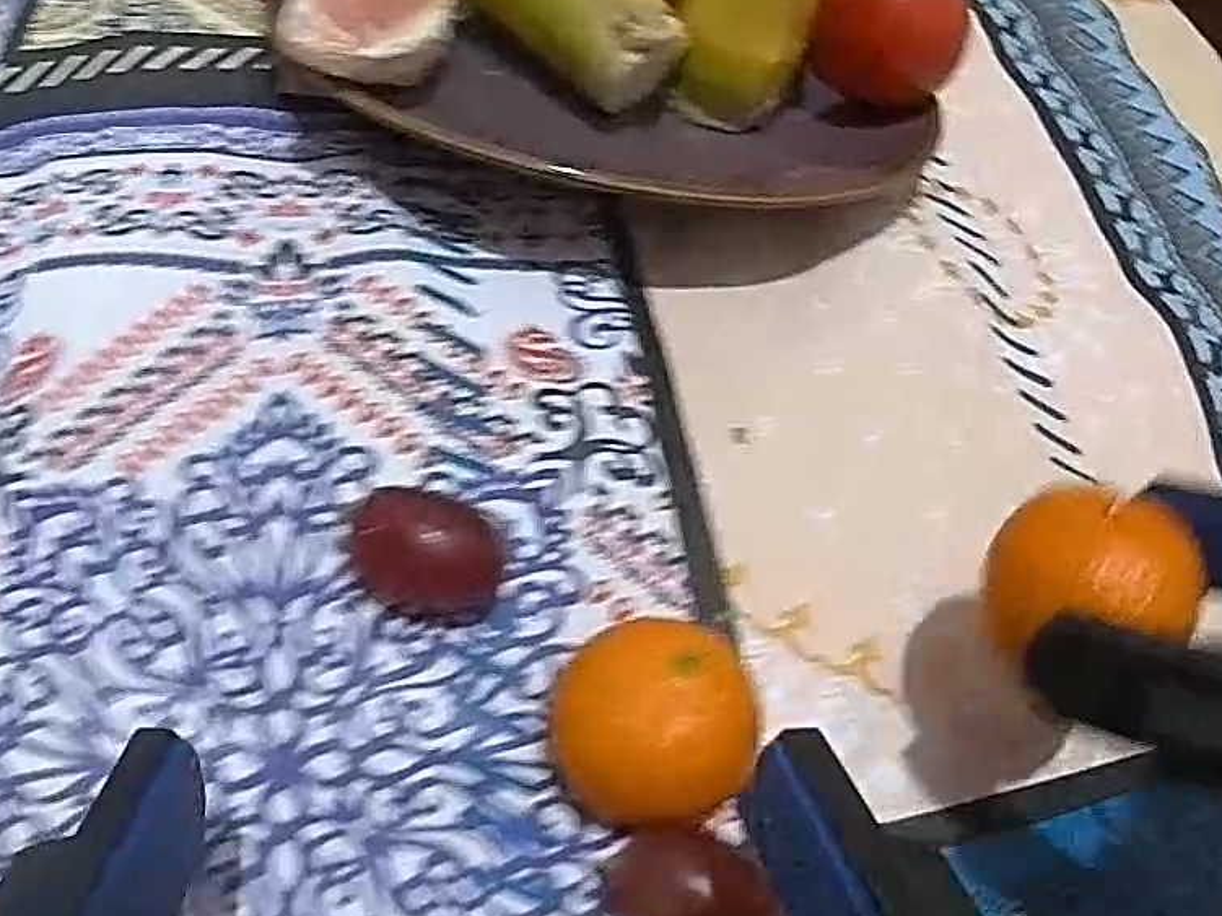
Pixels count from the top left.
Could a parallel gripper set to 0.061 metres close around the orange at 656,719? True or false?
true
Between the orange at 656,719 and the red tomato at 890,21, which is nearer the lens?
The orange, it seems.
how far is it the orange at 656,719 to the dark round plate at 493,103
Around 0.167 metres.
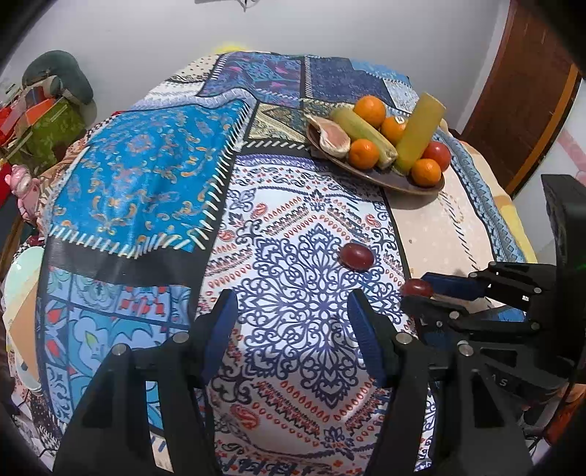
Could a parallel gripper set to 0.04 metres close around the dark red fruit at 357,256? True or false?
true
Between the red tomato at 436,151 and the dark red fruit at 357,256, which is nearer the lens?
The dark red fruit, it seems.
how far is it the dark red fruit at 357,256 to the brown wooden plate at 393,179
Around 0.133 metres.
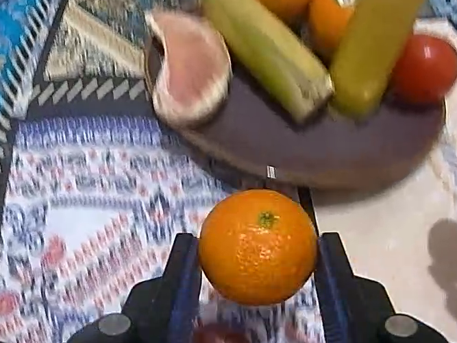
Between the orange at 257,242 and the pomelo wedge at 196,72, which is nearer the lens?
The orange, it seems.
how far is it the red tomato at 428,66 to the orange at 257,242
Around 0.181 metres.
